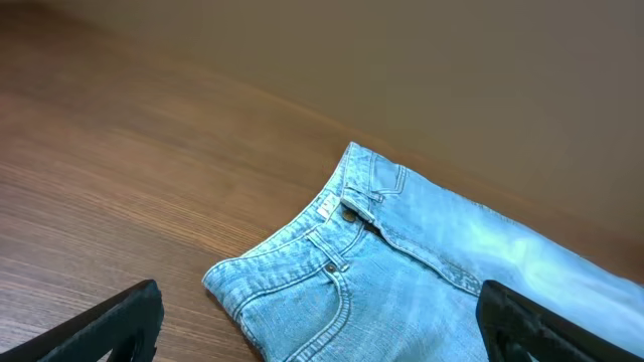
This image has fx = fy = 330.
Q1. Can you tell how far the point at (319, 334) is from the camera?
A1. Somewhere near 0.252 m.

Q2. Of the point at (237, 279) and the point at (44, 327), which lies nearer to the camera?
A2. The point at (44, 327) is closer to the camera.

Q3. From where this photo was taken, how far away is the point at (378, 328)?
A3. 0.274 m or so.

Q4. Is it the case that the point at (468, 19) is closer to the camera than the point at (58, 66)? Yes or no?
A4. no

